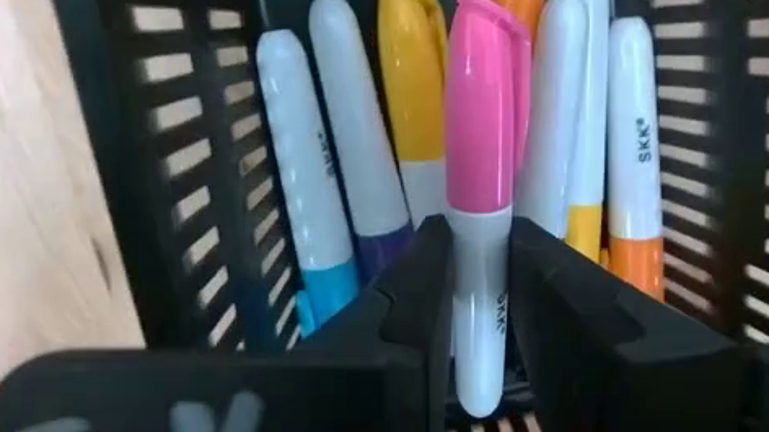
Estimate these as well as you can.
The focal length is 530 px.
left/right + up/down from the tool axis to the white barrel seen at column 543, row 186
1.3 cm right / 0.9 cm up
Which direction along each gripper axis, and how far, to get the fingertips on the pink marker?
0.0 cm right / 3.6 cm up / 0.4 cm back
How far away from the viewer does the white barrel seen at column 543, row 186 sit?
10.9 cm
